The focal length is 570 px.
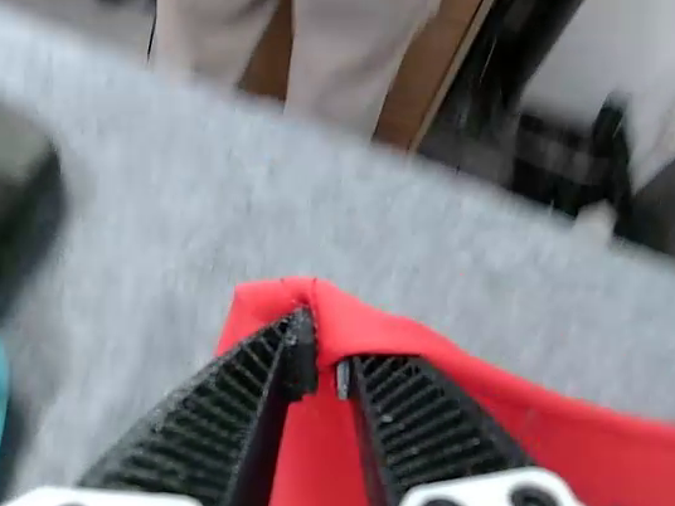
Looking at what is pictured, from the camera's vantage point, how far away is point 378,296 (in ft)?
0.97

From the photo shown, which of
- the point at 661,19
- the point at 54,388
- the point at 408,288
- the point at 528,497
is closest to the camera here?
the point at 528,497

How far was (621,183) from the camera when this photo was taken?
969 millimetres

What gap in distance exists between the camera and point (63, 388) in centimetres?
23.9

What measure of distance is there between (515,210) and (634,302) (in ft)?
0.28

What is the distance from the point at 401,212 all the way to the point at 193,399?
25.0 cm

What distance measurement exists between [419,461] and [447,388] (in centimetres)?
1.7

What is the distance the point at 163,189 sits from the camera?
31.1 centimetres

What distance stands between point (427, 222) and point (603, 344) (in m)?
0.11

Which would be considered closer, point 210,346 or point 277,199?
point 210,346

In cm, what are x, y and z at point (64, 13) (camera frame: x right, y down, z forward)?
(-58.4, -51.4, 121.7)

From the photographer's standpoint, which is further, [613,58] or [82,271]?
[613,58]

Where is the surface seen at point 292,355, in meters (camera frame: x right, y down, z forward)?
(-0.009, 0.021, 0.122)

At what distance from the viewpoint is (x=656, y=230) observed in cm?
87.4

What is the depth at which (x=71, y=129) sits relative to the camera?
12.75 inches

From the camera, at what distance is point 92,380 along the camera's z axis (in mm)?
242

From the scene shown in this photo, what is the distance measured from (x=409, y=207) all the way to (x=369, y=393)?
246mm

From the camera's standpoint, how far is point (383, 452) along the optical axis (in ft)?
0.29

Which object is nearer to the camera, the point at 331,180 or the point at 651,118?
the point at 331,180

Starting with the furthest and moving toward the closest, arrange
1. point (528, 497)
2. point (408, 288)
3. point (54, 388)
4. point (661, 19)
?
1. point (661, 19)
2. point (408, 288)
3. point (54, 388)
4. point (528, 497)

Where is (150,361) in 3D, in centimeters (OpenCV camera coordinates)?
(-8.1, 4.7, 25.2)

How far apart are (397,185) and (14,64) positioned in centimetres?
24.3

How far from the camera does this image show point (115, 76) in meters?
0.36
